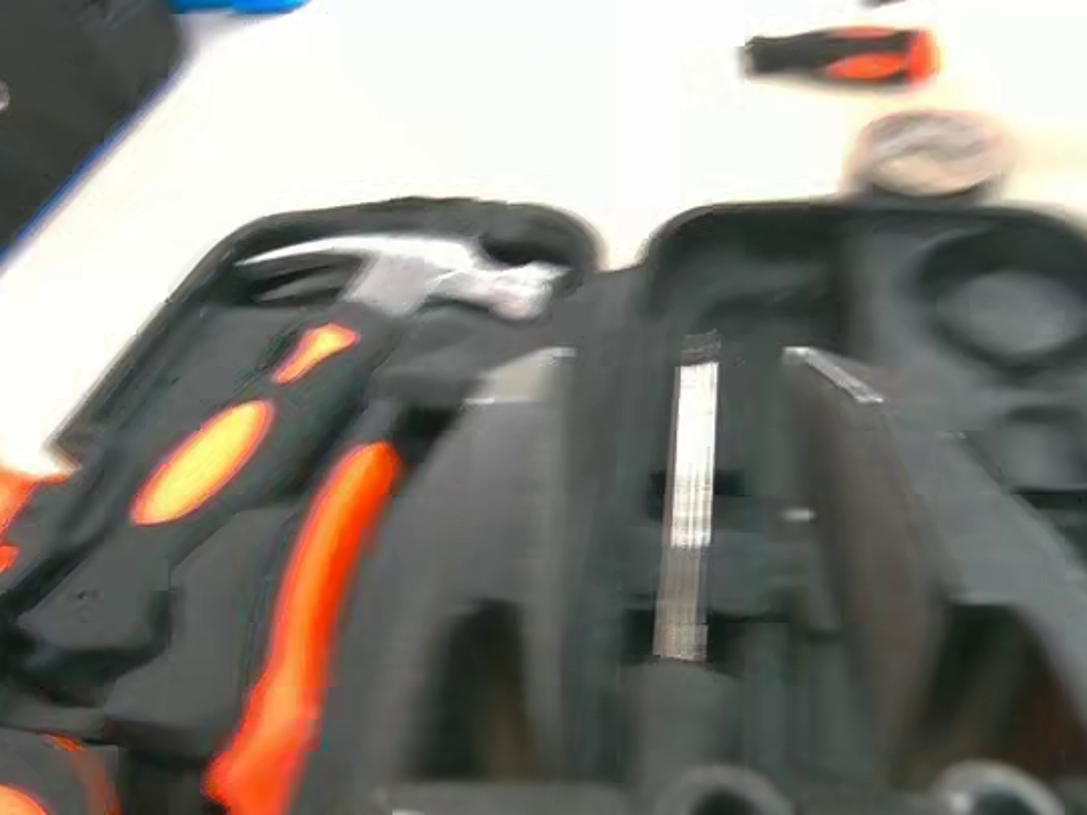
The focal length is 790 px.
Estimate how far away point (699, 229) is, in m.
0.24
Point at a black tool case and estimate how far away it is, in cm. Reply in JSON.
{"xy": [1019, 673], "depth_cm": 6.7}
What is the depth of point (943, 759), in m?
0.07
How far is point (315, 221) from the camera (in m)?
0.27
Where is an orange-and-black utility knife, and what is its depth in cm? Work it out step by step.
Pixel: (845, 55)
Edges: (743, 56), (937, 56)
Size in pixels = 937 - 743 = 194 px
Physical size: about 8.1 cm
Depth = focal length * physical size / size in pixels = 790 * 8.1 / 194 = 33.0 cm
